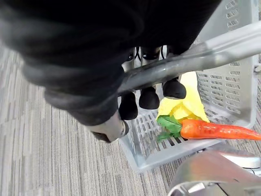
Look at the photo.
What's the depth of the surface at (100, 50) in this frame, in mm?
About 48 mm

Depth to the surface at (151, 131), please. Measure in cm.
About 33.7 cm

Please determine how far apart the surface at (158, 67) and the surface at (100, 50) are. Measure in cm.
About 6.2 cm

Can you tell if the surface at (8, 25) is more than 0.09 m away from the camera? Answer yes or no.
No

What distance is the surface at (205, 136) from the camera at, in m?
About 0.246 m

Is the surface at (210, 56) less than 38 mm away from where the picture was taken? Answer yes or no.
No

